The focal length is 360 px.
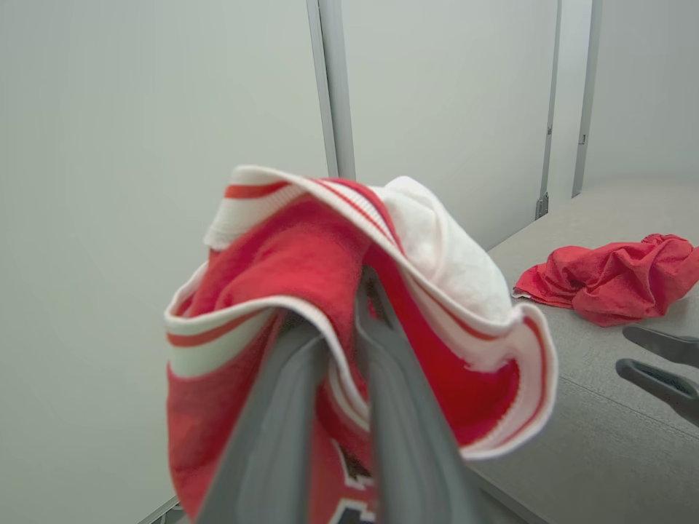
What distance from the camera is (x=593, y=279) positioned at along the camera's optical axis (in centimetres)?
46.3

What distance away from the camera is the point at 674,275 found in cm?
40.6

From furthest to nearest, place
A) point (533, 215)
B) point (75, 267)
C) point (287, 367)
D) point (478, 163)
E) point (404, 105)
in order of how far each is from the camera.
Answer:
point (533, 215), point (478, 163), point (404, 105), point (75, 267), point (287, 367)

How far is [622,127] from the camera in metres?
1.285

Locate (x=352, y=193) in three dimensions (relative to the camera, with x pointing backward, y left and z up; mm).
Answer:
(-90, -1, 18)

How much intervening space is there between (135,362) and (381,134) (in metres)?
0.636

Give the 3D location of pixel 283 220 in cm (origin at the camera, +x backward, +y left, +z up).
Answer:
(-9.2, 1.7, 1.1)

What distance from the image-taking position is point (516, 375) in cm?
10.2

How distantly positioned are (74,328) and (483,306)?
541 millimetres

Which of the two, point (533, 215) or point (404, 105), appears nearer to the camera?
point (404, 105)

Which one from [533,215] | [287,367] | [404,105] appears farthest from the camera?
[533,215]

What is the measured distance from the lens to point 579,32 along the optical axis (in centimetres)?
126.5

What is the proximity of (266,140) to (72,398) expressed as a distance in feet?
1.561

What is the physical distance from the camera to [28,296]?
16.64 inches

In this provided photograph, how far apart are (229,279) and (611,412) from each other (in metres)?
0.462

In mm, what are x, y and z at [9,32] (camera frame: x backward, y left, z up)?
(-353, 367, 247)

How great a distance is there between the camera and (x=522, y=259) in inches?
26.12

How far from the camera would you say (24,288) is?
41.8 centimetres

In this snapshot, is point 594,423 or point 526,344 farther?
point 594,423

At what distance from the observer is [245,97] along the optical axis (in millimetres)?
552

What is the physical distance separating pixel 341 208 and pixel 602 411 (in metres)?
0.454

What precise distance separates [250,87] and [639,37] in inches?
53.44
